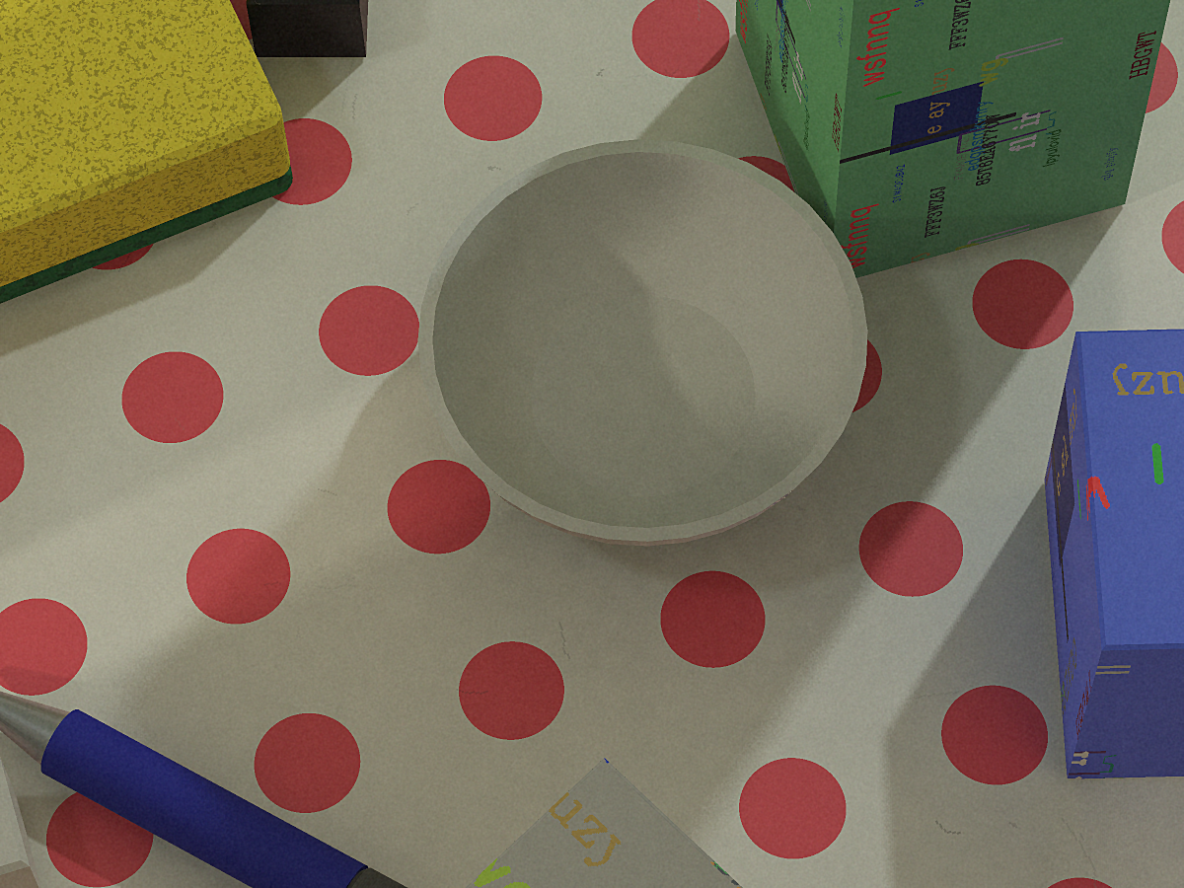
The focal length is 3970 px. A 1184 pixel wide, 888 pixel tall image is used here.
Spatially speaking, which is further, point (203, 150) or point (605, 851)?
point (203, 150)

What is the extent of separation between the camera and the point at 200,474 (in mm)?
839

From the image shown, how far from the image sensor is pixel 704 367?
84.4 cm

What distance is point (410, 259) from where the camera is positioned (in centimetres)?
86.1

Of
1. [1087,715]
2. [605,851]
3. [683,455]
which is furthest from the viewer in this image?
[683,455]

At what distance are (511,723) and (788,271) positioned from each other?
11.3 cm

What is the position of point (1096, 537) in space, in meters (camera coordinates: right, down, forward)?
(0.096, 0.018, 0.753)

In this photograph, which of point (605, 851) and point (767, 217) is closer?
point (605, 851)

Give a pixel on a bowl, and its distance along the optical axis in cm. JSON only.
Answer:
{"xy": [642, 341], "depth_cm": 84.7}

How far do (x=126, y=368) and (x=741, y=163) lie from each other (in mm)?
139

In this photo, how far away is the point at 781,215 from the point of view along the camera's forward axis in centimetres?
83.2

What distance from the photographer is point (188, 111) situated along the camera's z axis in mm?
841

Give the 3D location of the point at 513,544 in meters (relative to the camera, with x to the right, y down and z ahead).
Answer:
(-0.016, 0.021, 0.832)

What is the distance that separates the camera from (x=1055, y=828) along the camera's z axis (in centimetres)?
80.3

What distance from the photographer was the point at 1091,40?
792 mm

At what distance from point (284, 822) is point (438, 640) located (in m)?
0.054

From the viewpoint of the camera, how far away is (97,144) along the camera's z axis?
83.7 cm

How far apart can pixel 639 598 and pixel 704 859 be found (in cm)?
23.9
